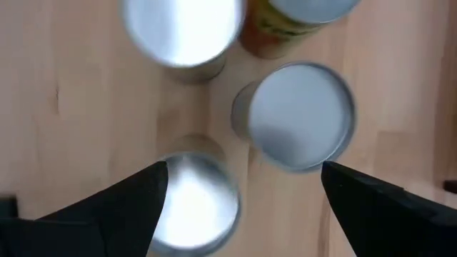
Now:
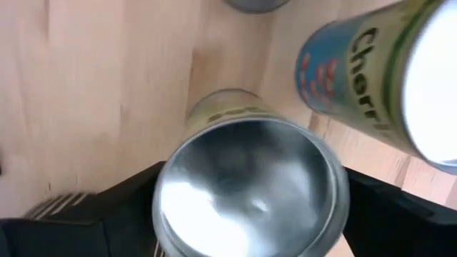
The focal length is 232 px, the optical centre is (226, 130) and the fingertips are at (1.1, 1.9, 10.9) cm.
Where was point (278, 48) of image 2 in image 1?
[216, 104]
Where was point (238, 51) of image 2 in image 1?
[188, 110]
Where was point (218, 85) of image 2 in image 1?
[178, 135]
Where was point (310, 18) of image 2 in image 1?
[235, 82]
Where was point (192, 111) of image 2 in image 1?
[160, 155]
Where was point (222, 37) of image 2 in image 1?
[176, 103]
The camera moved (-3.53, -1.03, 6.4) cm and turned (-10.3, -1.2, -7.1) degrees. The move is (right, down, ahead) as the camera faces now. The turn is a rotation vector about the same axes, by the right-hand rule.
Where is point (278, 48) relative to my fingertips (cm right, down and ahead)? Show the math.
Match in image 1: (216, 104)
Lens distortion: small
With the camera's turn undone = (216, 104) rotated by (10.3, 1.2, 7.1) degrees = (227, 60)
Parallax in x = 227 - 278 = -51 px
Pixels from centre = 227 - 226 = 1 px
Depth = (focal length * move right - pixels from centre * move ahead) / parallax = (232 * (-3.53) - 1 * 6.4) / (-51) = (-818.96 - 6.4) / (-51) = -825.36 / (-51) = 16.2 cm
Right of the camera = (x - centre x) * depth / focal length = (278 - 226) * 16.2 / 232 = 3.6 cm
Down from the camera = (y - centre y) * depth / focal length = (48 - 130) * 16.2 / 232 = -5.7 cm
From the fingertips = (right, down, depth) - fingertips = (3.6, -5.7, 16.2) - (1.1, 1.9, 10.9) = (2.5, -7.6, 5.3) cm
Between the fingers? no
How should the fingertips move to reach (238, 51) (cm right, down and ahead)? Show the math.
Match in image 1: (188, 110)
Lens distortion: small
With the camera's turn undone = (188, 110) rotated by (10.3, 1.2, 7.1) degrees = (197, 63)
Parallax in x = 197 - 238 = -41 px
Pixels from centre = 197 - 226 = -29 px
Depth = (focal length * move right - pixels from centre * move ahead) / parallax = (232 * (-3.53) - (-29) * 6.4) / (-41) = (-818.96 - (-185.6)) / (-41) = -633.36 / (-41) = 15.4 cm
Right of the camera = (x - centre x) * depth / focal length = (238 - 226) * 15.4 / 232 = 0.8 cm
Down from the camera = (y - centre y) * depth / focal length = (51 - 130) * 15.4 / 232 = -5.2 cm
From the fingertips = (right, down, depth) - fingertips = (0.8, -5.2, 15.4) - (1.1, 1.9, 10.9) = (-0.3, -7.1, 4.5) cm
Between the fingers? no
